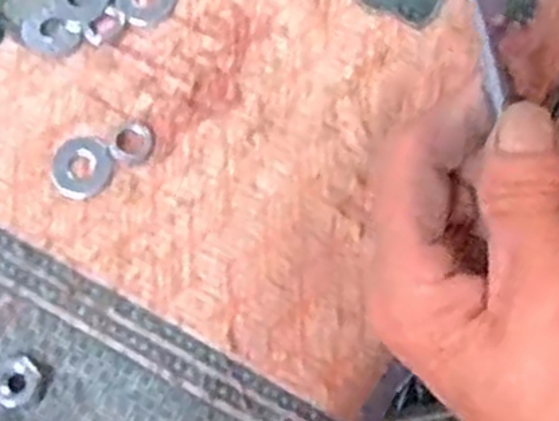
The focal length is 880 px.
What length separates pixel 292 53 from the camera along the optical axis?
0.885 ft

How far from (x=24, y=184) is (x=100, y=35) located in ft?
0.17

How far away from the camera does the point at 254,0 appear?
276 mm

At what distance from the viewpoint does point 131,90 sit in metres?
0.27

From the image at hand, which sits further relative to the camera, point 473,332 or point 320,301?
point 320,301

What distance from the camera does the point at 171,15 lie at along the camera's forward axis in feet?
0.91

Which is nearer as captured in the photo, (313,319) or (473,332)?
(473,332)

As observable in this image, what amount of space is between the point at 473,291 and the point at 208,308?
73mm

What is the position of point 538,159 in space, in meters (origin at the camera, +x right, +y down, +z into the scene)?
(0.068, -0.013, 0.236)

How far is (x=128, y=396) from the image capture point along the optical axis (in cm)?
24.4

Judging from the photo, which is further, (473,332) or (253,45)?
(253,45)

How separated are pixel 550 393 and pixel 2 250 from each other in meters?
0.16

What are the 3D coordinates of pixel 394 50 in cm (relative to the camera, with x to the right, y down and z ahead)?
(3.4, -4.8, 26.7)

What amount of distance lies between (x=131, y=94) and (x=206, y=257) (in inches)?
2.27

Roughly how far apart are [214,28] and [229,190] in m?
0.05

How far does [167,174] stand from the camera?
0.26 metres

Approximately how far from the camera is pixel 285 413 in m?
0.26

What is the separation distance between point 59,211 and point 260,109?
0.07m

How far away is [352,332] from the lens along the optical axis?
0.873 feet

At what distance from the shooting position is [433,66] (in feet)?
0.89

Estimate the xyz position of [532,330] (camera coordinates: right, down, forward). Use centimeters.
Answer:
(6.3, 3.0, 22.4)
